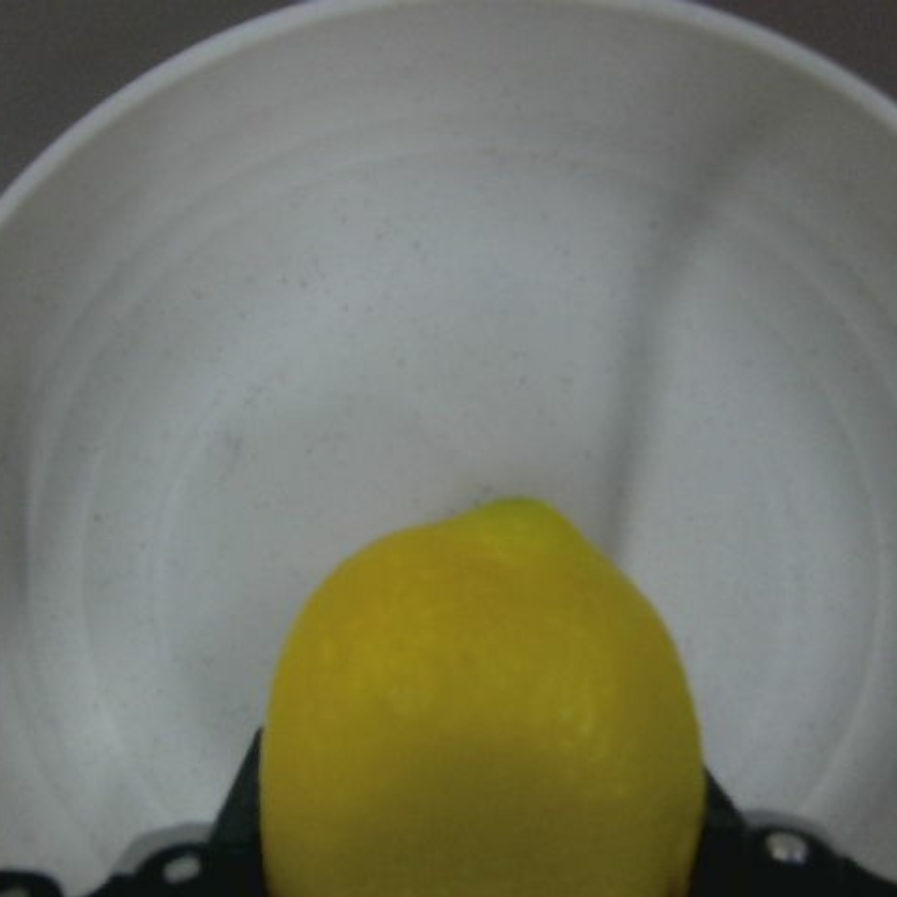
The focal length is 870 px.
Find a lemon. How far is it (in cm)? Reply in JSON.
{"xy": [482, 725], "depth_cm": 10.7}
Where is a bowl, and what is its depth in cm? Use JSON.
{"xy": [382, 266], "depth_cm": 14.5}
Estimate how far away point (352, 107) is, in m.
0.13
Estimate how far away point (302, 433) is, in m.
0.15
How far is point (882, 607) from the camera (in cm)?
15.0
